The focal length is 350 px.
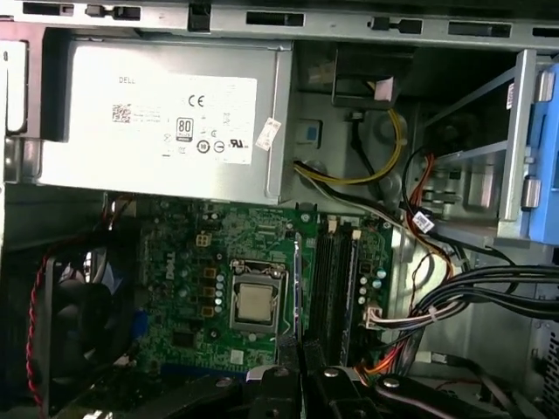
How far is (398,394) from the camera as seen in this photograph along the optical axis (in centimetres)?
9.8

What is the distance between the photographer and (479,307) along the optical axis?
0.319 m

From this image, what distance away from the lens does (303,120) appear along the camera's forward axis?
0.323 m

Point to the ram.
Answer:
[299, 288]

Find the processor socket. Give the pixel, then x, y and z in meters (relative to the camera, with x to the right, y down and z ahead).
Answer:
(256, 300), at (-0.019, 0.080, 0.316)

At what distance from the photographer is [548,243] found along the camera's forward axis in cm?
15.4

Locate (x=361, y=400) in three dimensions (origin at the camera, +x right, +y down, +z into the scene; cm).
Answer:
(2.2, 5.0, 9.1)

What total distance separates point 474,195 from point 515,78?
16.5 cm

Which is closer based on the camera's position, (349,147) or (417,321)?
(417,321)

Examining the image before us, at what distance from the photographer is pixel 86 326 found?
221 mm

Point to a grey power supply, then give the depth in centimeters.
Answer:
[157, 114], 17.6 centimeters

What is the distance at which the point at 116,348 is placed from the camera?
261 mm

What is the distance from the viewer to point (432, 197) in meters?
0.307

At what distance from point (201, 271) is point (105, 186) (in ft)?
0.523

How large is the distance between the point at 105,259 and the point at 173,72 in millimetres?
146

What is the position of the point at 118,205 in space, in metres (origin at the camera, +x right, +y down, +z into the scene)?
(-0.134, -0.006, 0.290)

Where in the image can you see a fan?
(79, 322)

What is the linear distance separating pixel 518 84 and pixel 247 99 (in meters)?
0.127

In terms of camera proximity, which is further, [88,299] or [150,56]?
[88,299]

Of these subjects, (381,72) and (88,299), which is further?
(88,299)

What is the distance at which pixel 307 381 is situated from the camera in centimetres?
11.5
